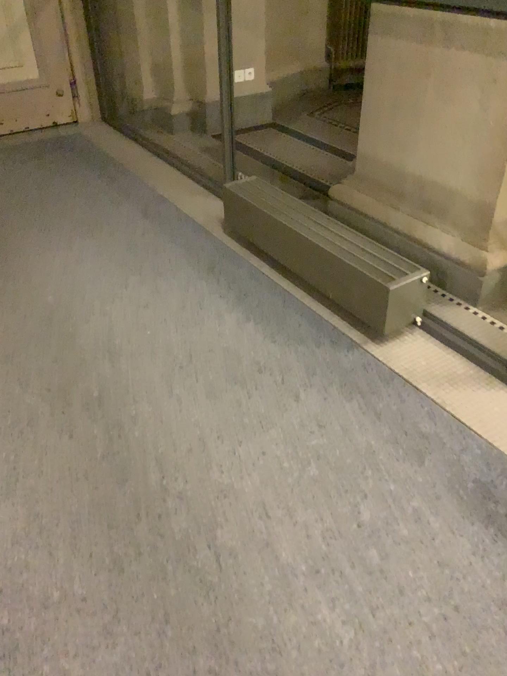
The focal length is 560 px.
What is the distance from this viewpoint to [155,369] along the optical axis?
6.80 ft

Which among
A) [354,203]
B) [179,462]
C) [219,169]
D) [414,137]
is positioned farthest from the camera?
[219,169]

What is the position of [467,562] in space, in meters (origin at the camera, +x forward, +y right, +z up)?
(1.43, 0.55, -0.59)

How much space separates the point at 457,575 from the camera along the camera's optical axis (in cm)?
140

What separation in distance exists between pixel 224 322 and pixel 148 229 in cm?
99

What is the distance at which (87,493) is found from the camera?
1.62m

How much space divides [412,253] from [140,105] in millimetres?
2947

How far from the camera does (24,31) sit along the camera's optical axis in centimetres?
416

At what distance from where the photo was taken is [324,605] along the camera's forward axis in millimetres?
1345

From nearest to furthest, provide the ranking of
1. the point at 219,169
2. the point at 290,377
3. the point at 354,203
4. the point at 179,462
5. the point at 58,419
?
the point at 179,462, the point at 58,419, the point at 290,377, the point at 354,203, the point at 219,169

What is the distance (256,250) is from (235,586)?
1.70 meters

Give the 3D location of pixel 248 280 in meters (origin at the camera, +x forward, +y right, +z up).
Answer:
(2.57, -0.02, 0.23)

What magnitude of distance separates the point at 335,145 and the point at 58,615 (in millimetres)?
3675

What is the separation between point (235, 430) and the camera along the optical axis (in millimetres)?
1815

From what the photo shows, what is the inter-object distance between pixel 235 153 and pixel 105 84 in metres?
1.47

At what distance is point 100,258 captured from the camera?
2.77 m

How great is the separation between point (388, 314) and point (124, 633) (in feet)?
4.47

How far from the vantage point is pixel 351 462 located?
5.57 ft

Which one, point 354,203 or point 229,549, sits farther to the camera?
point 354,203

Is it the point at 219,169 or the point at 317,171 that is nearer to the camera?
the point at 219,169

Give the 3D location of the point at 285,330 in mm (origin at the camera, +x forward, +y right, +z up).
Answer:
(2256, 132, 3)

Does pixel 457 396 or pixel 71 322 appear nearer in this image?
pixel 457 396

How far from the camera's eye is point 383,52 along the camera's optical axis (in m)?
2.51
